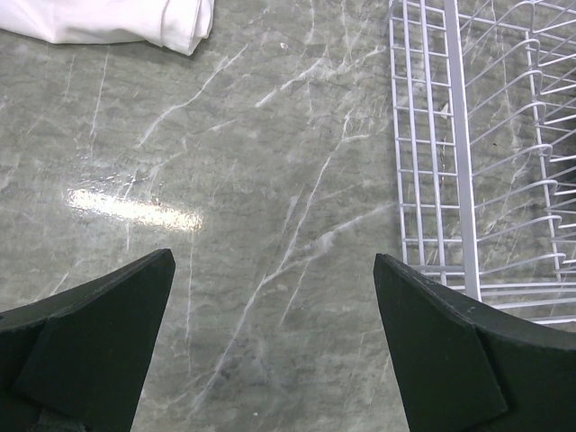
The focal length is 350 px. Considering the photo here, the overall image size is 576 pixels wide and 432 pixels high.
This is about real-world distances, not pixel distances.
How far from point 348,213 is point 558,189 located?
26.4cm

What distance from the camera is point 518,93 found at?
1.294 feet

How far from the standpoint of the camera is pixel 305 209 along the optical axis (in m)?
0.304

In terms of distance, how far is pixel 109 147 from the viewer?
0.875 feet

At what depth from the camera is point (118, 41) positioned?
271mm

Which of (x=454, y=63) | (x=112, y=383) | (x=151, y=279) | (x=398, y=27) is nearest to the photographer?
(x=112, y=383)

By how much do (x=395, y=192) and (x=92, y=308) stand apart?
29.1 centimetres

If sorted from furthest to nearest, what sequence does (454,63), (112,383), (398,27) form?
1. (398,27)
2. (454,63)
3. (112,383)

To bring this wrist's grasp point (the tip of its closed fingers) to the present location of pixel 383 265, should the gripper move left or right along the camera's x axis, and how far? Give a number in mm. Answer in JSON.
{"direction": "right", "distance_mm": 43}

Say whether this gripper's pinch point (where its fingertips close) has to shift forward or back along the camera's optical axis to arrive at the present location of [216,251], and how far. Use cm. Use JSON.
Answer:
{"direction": "forward", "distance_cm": 13.0}

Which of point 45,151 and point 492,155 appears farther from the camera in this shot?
point 492,155

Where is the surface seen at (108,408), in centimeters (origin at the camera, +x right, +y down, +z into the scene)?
(-5.0, 5.3, 9.8)

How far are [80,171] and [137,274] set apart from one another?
18.5 centimetres

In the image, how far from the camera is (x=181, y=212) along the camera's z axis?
27.5cm

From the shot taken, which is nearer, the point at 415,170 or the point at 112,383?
the point at 112,383

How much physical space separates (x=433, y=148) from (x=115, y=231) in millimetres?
260

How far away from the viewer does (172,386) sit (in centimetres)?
25.7

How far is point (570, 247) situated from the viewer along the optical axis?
38.6 cm

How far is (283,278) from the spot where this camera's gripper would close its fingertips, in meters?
0.145

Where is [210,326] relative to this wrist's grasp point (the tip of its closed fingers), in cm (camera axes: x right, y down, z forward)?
(-5.3, 6.5, 12.1)

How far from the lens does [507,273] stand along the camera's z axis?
0.357m

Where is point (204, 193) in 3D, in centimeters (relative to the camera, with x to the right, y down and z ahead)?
(-6.6, -2.0, 28.2)

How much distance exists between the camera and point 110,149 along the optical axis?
0.267m

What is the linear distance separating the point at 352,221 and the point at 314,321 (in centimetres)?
9.3

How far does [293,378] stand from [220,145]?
7.82 inches

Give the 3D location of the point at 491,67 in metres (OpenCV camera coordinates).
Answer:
(0.228, -0.168, 0.388)

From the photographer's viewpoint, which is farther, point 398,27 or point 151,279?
point 398,27
